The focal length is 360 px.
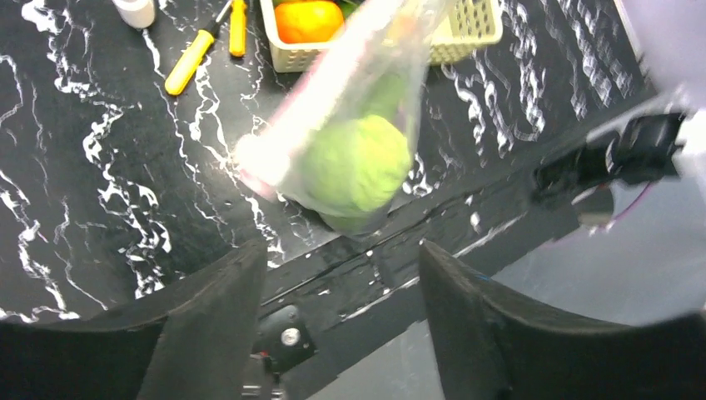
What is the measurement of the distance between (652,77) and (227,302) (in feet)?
2.851

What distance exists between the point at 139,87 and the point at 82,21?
9.0cm

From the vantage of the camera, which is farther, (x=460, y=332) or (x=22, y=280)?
(x=22, y=280)

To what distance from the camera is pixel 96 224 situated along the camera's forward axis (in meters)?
0.381

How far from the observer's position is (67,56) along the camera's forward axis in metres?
0.384

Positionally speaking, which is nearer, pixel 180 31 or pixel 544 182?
pixel 180 31

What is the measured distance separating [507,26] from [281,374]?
0.602m

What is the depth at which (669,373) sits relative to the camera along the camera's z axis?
38 millimetres

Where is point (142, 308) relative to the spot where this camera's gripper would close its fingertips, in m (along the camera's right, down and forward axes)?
(-0.042, 0.005, -0.072)

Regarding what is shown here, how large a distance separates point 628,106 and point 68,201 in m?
0.852

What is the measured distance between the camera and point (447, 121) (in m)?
0.518

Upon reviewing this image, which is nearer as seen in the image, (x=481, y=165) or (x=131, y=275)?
(x=131, y=275)

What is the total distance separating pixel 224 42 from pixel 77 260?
0.968 ft

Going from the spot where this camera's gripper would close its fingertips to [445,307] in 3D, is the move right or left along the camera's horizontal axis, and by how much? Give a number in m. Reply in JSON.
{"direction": "right", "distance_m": 0.032}

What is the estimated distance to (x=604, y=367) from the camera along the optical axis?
0.047 meters

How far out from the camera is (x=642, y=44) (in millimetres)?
659

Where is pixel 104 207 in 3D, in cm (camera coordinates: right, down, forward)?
(-26.1, 0.4, 38.5)

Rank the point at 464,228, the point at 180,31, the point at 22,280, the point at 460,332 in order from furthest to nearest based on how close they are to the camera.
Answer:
the point at 464,228, the point at 180,31, the point at 22,280, the point at 460,332

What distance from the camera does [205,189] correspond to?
0.416 meters

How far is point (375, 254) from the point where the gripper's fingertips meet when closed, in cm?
33.2

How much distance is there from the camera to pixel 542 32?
22.99 inches

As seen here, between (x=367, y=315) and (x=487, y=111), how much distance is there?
34.7 cm

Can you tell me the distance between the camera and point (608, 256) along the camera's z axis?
1.938ft

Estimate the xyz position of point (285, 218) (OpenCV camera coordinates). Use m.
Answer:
(-0.074, 0.019, 0.441)

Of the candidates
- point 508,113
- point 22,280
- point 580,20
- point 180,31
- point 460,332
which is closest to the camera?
point 460,332

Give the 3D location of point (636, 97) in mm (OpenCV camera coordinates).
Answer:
(523, -192, 641)

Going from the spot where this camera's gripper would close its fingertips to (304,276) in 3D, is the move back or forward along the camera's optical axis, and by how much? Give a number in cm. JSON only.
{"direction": "forward", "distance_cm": 29.7}
